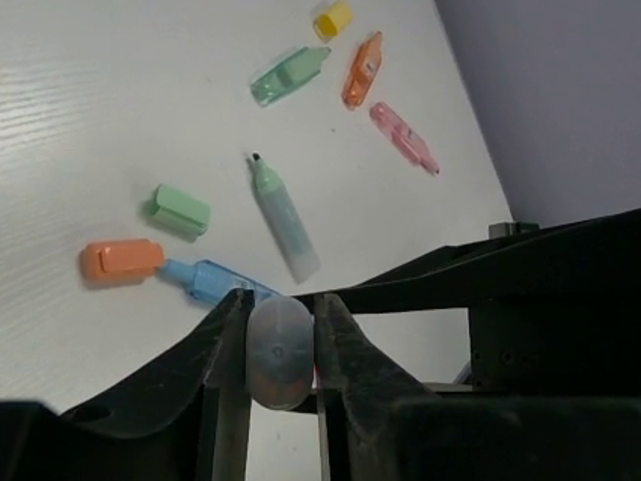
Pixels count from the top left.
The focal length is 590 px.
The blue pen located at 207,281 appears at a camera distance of 384 mm.
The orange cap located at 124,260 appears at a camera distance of 340 mm.
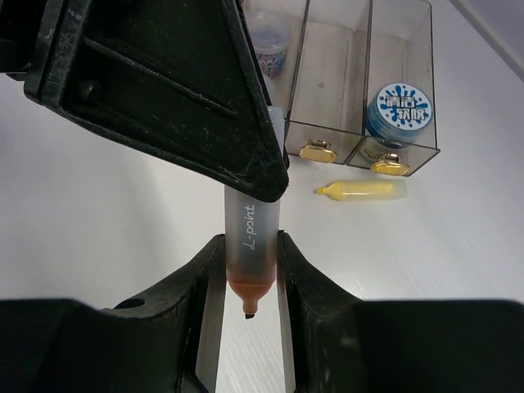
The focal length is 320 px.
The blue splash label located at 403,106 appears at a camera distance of 332 mm.
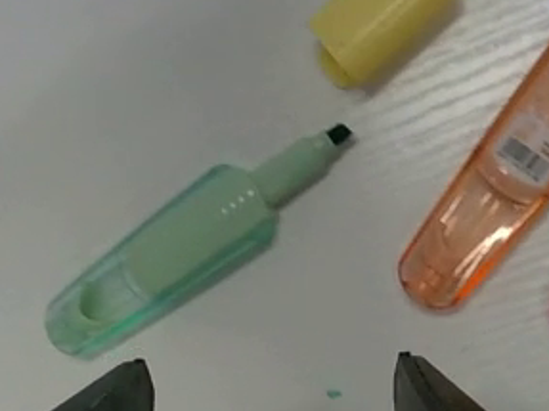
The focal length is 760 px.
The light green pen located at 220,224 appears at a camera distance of 227 mm.
